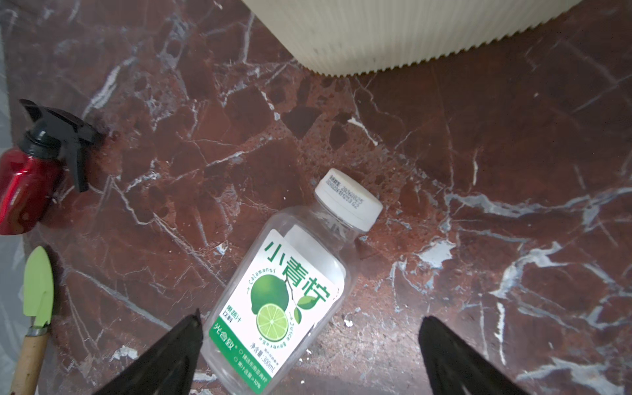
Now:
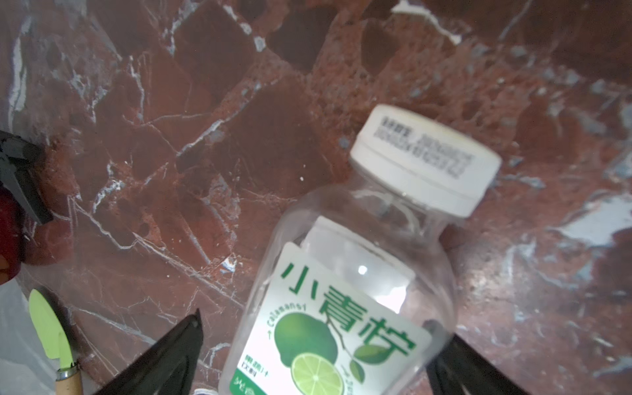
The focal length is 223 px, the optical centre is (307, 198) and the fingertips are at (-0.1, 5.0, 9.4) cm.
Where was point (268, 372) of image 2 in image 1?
[240, 319]
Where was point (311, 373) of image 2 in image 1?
[269, 318]
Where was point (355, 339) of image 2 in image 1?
[300, 292]
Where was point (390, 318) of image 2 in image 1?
[319, 277]
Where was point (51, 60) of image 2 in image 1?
[138, 85]
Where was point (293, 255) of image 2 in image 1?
[274, 237]
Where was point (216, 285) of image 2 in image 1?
[207, 263]
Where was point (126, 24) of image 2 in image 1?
[198, 82]
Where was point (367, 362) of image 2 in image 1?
[304, 308]
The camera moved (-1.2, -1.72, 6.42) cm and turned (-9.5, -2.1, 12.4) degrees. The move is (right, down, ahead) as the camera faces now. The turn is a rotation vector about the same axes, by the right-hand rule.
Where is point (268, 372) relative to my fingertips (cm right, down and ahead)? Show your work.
Same point in image 1: (240, 319)
Lens distortion: small
With the camera's turn undone = (240, 319) rotated by (9.5, 2.1, -12.4) degrees = (275, 284)
Shift in y = 284 - 372 = -88 px
Pixels from centre = 284 - 198 = 86 px
Depth = (focal length * move down - pixels from centre * move ahead) / shift = (223 * (-1.72) - 86 * 6.42) / (-88) = (-383.56 - 552.12) / (-88) = -935.68 / (-88) = 10.6 cm
Right of the camera ≈ -1.9 cm
Down from the camera ≈ 7.7 cm
Offset = (right, down, depth) - fingertips = (-1.9, 7.7, 10.6) - (-0.1, 5.0, 9.4) = (-1.8, 2.7, 1.2) cm
Is that point where the fingertips would close? no
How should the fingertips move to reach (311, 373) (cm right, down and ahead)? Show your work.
Same point in image 1: (269, 318)
Lens distortion: small
With the camera's turn undone = (269, 318) rotated by (9.5, 2.1, -12.4) degrees = (301, 278)
Shift in y = 278 - 373 = -95 px
Pixels from centre = 278 - 198 = 80 px
Depth = (focal length * move down - pixels from centre * move ahead) / shift = (223 * (-1.72) - 80 * 6.42) / (-95) = (-383.56 - 513.6) / (-95) = -897.16 / (-95) = 9.4 cm
Right of the camera ≈ 0.2 cm
Down from the camera ≈ 6.9 cm
Offset = (right, down, depth) - fingertips = (0.2, 6.9, 9.4) - (-0.1, 5.0, 9.4) = (0.3, 1.9, 0.0) cm
Is that point where the fingertips would close? maybe
